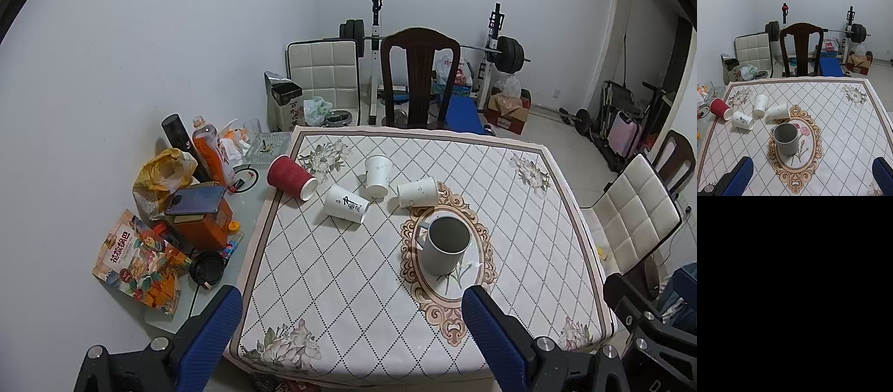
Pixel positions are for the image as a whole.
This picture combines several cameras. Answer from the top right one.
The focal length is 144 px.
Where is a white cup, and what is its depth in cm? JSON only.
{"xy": [760, 104], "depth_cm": 62.2}
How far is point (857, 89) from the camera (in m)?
0.80
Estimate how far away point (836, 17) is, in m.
1.95
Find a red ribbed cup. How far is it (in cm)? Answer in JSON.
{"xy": [720, 109], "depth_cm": 58.2}
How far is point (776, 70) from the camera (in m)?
2.25
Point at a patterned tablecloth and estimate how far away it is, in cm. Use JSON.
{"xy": [837, 145], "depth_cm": 56.1}
